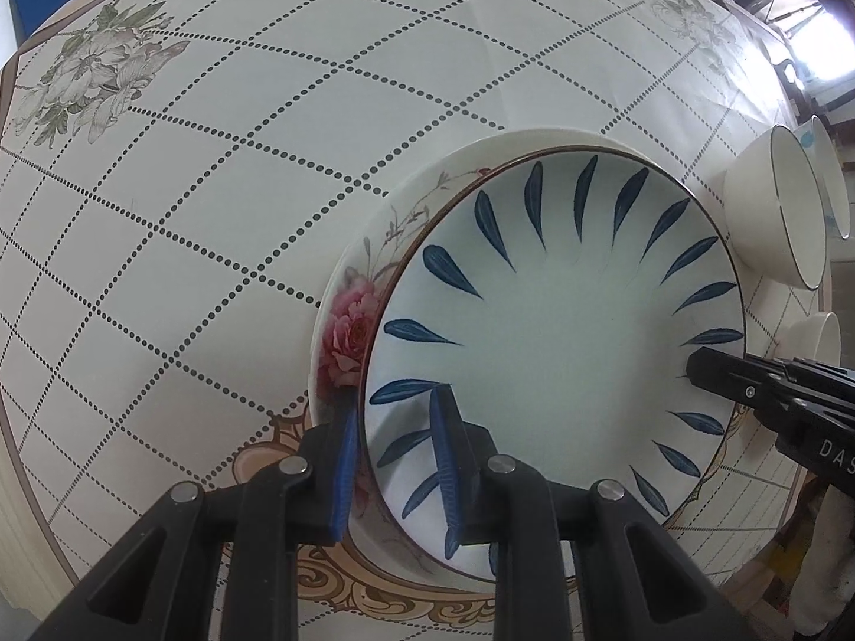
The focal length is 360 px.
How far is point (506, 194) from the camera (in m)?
0.11
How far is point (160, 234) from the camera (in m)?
0.15
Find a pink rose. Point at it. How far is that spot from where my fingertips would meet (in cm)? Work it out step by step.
Where the fingertips would meet: at (392, 396), depth: about 13.1 cm
Pink rose: at (353, 311), depth: about 11.5 cm
Ahead = object depth - fingertip depth = 11.5 - 13.1 = -1.6 cm
Right of the fingertips: about -1.2 cm
Down from the fingertips: about -3.2 cm
Total distance = sqrt(ahead^2 + right^2 + down^2) = sqrt((-1.6)^2 + (-1.2)^2 + (-3.2)^2) = 3.8 cm
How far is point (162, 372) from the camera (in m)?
0.15
